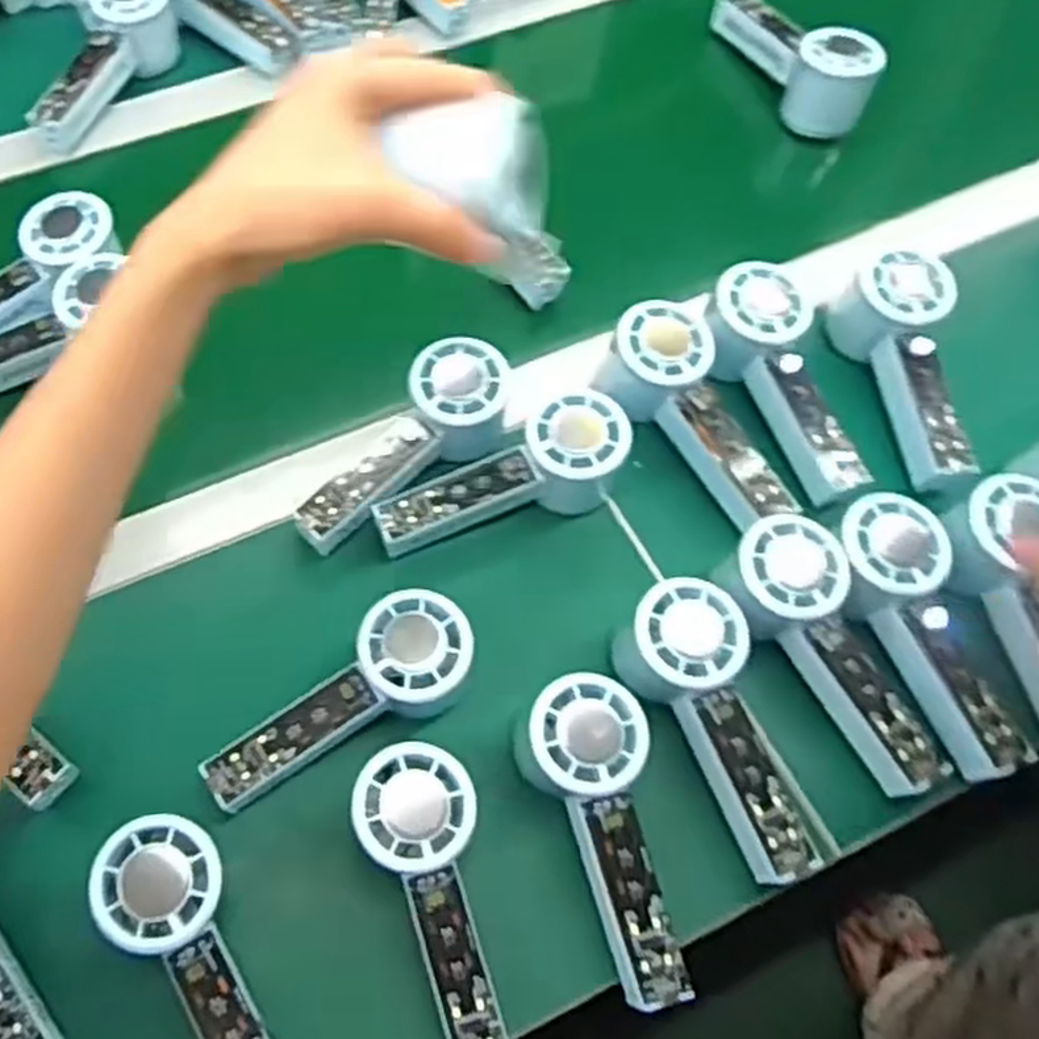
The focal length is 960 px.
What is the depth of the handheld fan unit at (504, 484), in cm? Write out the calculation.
Edge pixels: (388, 556), (625, 414)
Real size ≈ 16.1 cm
Size in the image = √((625 − 388)² + (556 − 414)²) = 276 px
Depth = focal length × real size ÷ size in the image = 960 × 16.1 ÷ 276 = 56.0 cm
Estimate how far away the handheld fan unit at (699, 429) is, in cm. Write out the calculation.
Edge pixels: (618, 322), (800, 510)
Real size ≈ 15.6 cm
Size in the image = √((800 − 618)² + (510 − 322)²) = 262 px
Depth = focal length × real size ÷ size in the image = 960 × 15.6 ÷ 262 = 57.2 cm
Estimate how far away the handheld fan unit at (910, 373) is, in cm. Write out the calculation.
Edge pixels: (893, 251), (923, 497)
Real size ≈ 15.4 cm
Size in the image = √((923 − 893)² + (497 − 251)²) = 248 px
Depth = focal length × real size ÷ size in the image = 960 × 15.4 ÷ 248 = 59.6 cm
